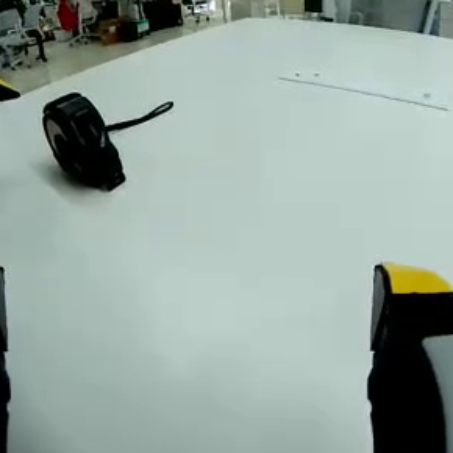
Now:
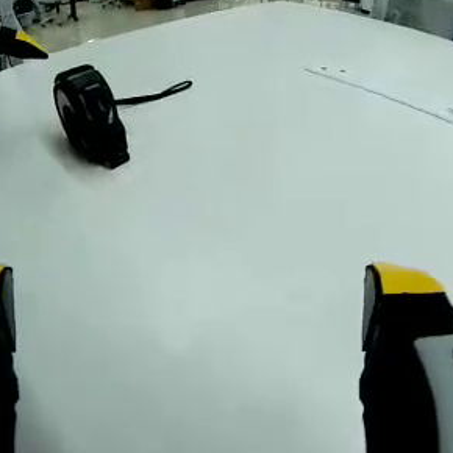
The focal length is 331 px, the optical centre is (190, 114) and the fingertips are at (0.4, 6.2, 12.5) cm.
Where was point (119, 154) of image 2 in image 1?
[114, 175]
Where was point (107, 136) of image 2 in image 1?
[101, 159]
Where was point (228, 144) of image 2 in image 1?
[219, 156]
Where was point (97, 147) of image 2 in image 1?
[92, 171]
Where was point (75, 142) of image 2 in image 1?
[69, 168]
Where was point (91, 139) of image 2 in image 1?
[85, 163]
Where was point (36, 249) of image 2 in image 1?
[37, 273]
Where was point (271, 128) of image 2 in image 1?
[257, 136]
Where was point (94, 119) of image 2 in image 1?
[87, 144]
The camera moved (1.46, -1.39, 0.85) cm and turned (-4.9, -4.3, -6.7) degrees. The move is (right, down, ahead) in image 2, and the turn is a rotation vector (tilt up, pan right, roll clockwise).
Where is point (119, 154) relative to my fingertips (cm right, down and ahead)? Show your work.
In image 1: (114, 175)
Lens distortion: too large to triangulate
Depth: about 32.0 cm
Right of the camera: about -7.1 cm
Down from the camera: about 3.9 cm
Offset = (right, down, depth) - fingertips = (-7.1, 3.9, 32.0) - (0.4, 6.2, 12.5) = (-7.5, -2.3, 19.5) cm
Would the fingertips close on that exact spot? no
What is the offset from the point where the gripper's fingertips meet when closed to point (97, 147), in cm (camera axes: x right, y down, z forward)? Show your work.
In image 1: (92, 171)
Lens distortion: too large to triangulate
Depth: about 31.6 cm
Right of the camera: about -9.2 cm
Down from the camera: about 3.3 cm
Offset = (right, down, depth) - fingertips = (-9.2, 3.3, 31.6) - (0.4, 6.2, 12.5) = (-9.6, -2.9, 19.1) cm
Would the fingertips close on that exact spot? no
